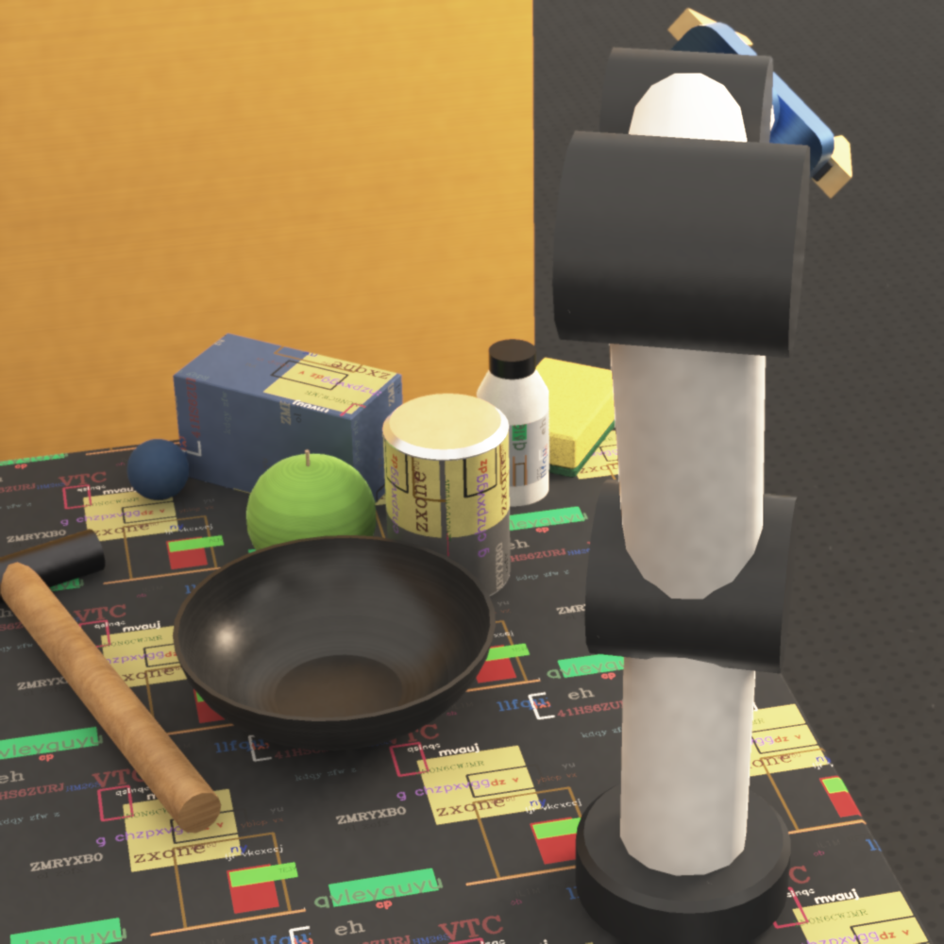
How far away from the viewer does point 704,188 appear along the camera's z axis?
825 millimetres

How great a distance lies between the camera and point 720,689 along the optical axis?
103.7cm

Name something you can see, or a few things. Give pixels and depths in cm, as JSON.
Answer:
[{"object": "bowl", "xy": [334, 640], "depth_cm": 131.6}, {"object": "box", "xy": [279, 412], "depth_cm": 142.0}]

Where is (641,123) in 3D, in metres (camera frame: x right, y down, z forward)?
(0.081, -0.166, 1.071)

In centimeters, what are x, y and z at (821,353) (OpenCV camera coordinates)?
(55.1, -18.7, 354.8)

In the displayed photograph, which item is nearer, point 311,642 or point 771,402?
point 311,642

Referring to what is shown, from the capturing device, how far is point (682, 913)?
1075mm

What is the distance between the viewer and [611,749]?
1.233 meters

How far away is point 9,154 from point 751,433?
3.113 feet

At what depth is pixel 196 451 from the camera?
1471 mm

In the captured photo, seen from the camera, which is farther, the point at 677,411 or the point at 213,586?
the point at 213,586

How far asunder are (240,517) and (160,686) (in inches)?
7.17

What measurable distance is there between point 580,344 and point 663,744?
8.393ft

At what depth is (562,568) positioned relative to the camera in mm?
1386

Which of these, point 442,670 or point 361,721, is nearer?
point 361,721

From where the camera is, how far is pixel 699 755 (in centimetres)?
105.4

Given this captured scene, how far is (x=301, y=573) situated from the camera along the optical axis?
4.349ft

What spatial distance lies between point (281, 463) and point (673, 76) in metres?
0.339
